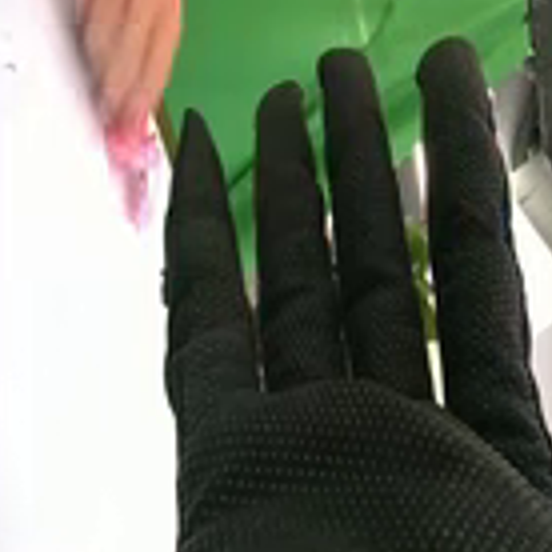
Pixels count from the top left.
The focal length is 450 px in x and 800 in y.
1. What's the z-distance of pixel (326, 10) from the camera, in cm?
Depth: 132.2cm.
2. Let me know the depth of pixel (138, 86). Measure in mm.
The camera is 350mm from pixel (138, 86).
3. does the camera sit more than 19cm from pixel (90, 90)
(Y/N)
Y
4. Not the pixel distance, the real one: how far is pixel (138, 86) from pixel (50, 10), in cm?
I'd say 6.2cm.
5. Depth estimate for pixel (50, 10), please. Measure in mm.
Roughly 312mm.
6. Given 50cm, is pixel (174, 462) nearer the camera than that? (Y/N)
Y
